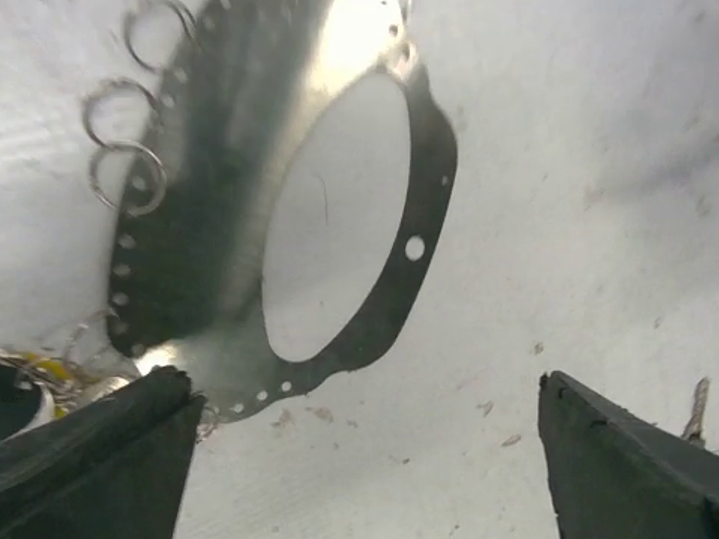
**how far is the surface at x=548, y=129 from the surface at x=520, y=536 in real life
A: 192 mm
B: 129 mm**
A: 192 mm

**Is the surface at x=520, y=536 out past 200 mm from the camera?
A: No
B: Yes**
B: Yes

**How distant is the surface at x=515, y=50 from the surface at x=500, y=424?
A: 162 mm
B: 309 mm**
A: 162 mm

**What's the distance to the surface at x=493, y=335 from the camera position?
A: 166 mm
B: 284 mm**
B: 284 mm

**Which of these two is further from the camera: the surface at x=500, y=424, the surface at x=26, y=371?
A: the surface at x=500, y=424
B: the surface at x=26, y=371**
A: the surface at x=500, y=424

